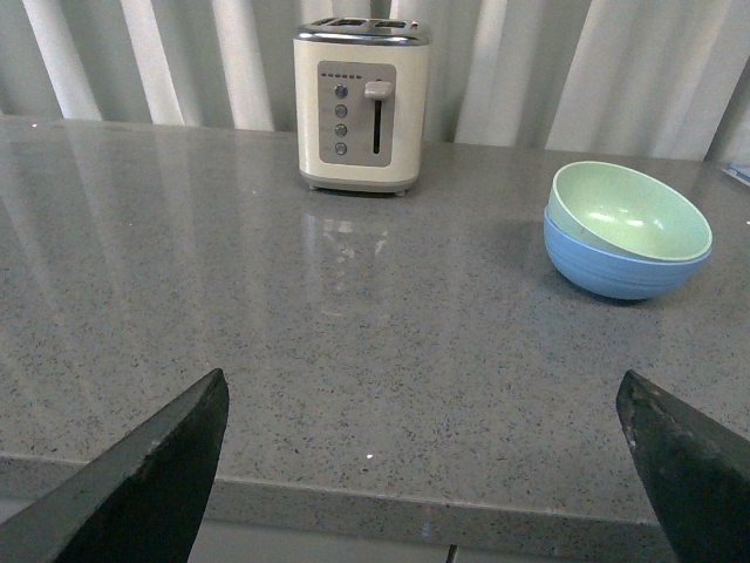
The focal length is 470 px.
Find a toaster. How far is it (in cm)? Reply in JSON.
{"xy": [360, 69], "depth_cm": 48.2}
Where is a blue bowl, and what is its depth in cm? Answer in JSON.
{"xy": [615, 276], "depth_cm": 36.5}
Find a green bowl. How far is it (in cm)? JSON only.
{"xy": [613, 208], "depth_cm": 45.1}
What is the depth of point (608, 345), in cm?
34.7
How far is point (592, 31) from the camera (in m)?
0.69
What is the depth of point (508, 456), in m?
0.26
